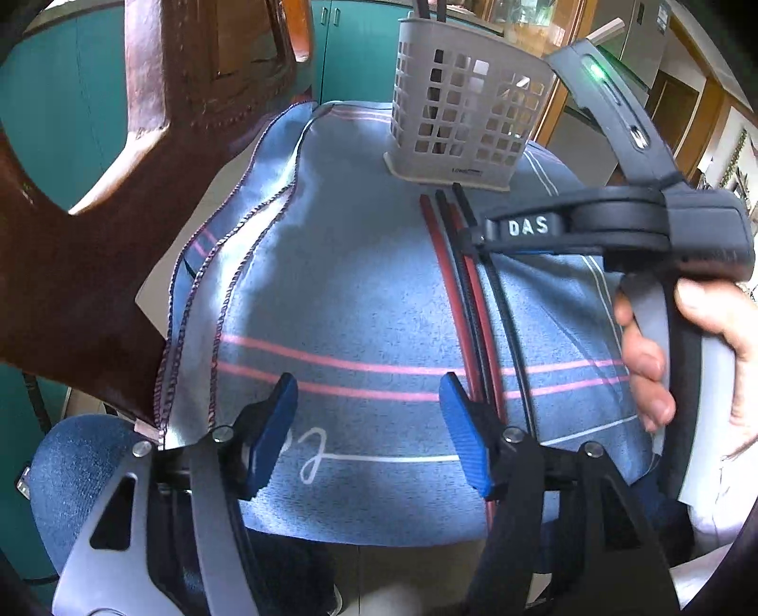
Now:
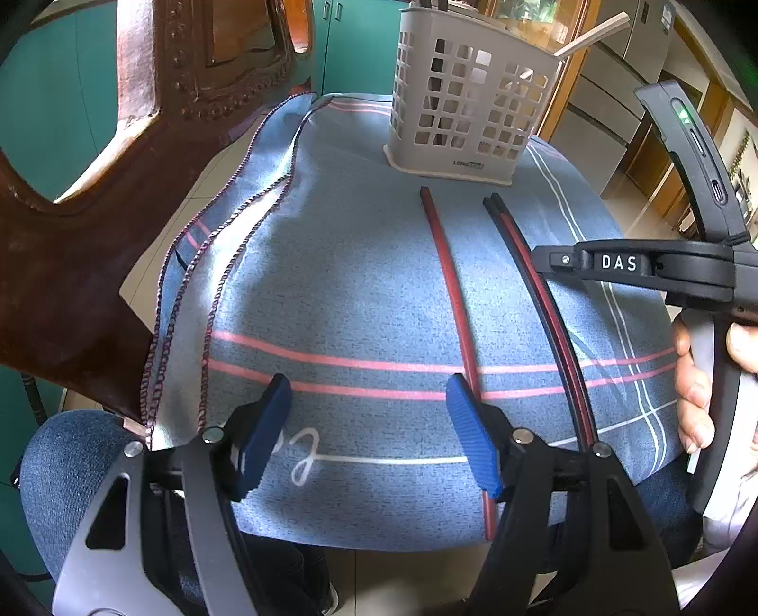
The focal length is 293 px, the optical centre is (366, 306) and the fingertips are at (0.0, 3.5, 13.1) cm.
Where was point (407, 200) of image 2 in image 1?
[408, 207]
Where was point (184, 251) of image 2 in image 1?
[192, 259]
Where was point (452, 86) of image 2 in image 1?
[451, 96]
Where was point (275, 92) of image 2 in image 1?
[277, 102]
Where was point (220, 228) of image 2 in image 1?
[227, 236]
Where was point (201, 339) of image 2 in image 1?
[210, 342]
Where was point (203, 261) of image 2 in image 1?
[212, 268]
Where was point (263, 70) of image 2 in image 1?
[266, 81]
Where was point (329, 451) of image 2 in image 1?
[336, 450]
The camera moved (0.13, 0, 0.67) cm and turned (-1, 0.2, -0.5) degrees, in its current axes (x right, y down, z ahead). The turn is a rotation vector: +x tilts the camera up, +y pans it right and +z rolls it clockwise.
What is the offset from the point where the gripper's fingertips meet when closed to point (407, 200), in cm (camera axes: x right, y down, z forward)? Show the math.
In image 1: (408, 207)
Lens distortion: small
Corrected for the turn = (408, 207) rotated by (1, -0.2, 0.5) degrees = (408, 202)
Disparity in y = 202 − 200 = 2 px, too small to triangulate
Depth by eye ≈ 21.9 cm
Right of the camera ≈ 3.3 cm
Down from the camera ≈ -8.4 cm
From the fingertips = (right, down, depth) − fingertips = (3.3, -8.4, 21.9) − (0.0, 3.5, 13.1) = (3.3, -11.9, 8.8) cm
Between the fingers? no
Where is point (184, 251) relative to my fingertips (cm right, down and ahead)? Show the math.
In image 1: (192, 259)
Lens distortion: too large to triangulate
Depth by eye ≈ 14.7 cm
Right of the camera ≈ -10.8 cm
Down from the camera ≈ -3.3 cm
From the fingertips = (right, down, depth) − fingertips = (-10.8, -3.3, 14.7) − (0.0, 3.5, 13.1) = (-10.8, -6.8, 1.6) cm
Between the fingers? no
